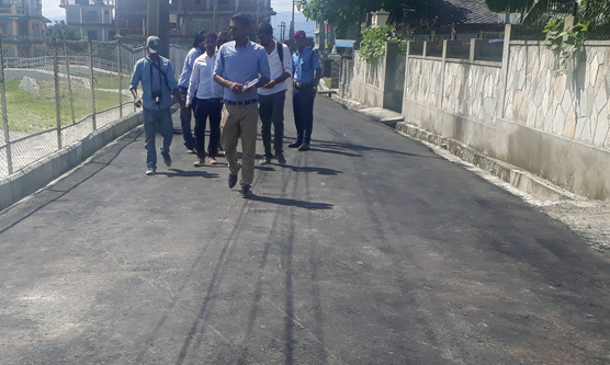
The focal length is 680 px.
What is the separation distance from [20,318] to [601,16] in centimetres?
823

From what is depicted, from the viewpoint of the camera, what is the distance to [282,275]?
5225 mm

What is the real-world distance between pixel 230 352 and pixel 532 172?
24.8 feet

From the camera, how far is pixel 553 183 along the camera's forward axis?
947 cm

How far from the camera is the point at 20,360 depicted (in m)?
3.66

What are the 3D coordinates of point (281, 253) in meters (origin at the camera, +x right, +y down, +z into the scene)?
(-0.20, 0.61, 5.80)

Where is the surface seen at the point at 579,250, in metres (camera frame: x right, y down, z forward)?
(2.54, 0.63, 6.42)

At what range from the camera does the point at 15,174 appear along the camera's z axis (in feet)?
26.4

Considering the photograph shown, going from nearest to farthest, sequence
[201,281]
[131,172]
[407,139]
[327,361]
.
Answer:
[327,361]
[201,281]
[131,172]
[407,139]

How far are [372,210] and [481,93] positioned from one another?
20.5 ft

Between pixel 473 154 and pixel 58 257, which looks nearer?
pixel 58 257

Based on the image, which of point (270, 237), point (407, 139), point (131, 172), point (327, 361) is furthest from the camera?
point (407, 139)

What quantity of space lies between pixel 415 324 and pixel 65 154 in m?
7.10

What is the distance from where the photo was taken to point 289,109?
26.0 meters

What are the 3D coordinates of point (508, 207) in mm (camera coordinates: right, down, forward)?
(2453, 304, 8348)

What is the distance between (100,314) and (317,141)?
9532 millimetres

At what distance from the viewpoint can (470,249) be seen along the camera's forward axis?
630 cm

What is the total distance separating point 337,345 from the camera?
157 inches

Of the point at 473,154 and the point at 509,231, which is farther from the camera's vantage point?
the point at 473,154

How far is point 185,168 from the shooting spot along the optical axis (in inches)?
400

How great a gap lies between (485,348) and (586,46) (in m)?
6.15

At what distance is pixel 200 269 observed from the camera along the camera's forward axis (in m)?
5.32

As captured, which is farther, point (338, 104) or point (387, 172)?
point (338, 104)
